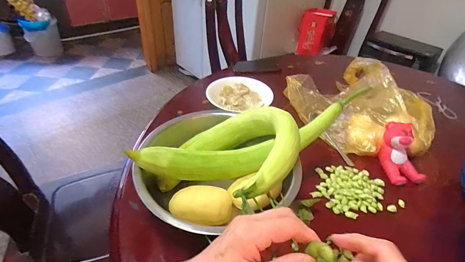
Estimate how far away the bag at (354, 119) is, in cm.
67.8
